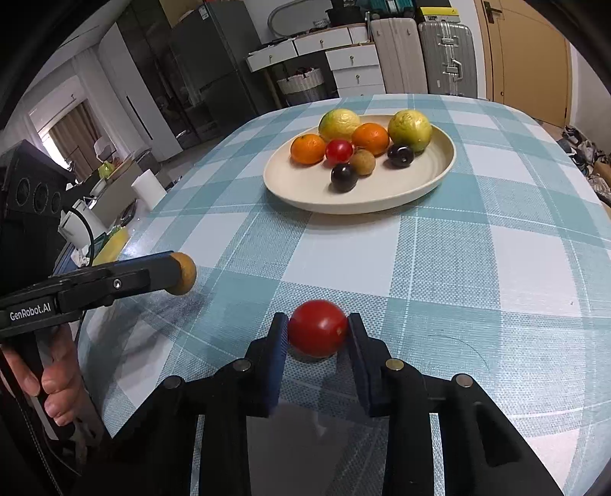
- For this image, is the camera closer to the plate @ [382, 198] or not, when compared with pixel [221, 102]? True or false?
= true
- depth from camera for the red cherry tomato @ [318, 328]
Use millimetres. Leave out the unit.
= 115
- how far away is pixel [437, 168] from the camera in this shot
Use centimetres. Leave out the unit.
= 19.5
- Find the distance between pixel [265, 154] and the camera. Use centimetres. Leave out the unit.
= 33.5
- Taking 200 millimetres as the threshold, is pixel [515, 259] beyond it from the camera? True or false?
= false
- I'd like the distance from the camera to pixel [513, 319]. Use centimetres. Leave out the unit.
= 10.4
